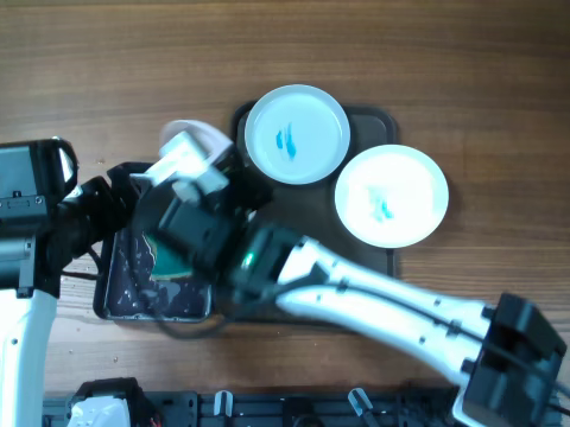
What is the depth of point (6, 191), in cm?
50.4
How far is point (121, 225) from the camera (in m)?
0.632
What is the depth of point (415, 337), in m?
0.437
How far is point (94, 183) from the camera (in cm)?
62.4
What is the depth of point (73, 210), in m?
0.581
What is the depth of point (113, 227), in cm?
63.3
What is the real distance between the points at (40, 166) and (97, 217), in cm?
11.5
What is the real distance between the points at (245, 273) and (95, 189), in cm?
23.3
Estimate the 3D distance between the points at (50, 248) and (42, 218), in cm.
5.2
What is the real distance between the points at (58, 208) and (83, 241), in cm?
4.5
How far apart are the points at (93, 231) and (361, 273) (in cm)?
31.2
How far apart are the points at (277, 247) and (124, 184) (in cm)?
23.7
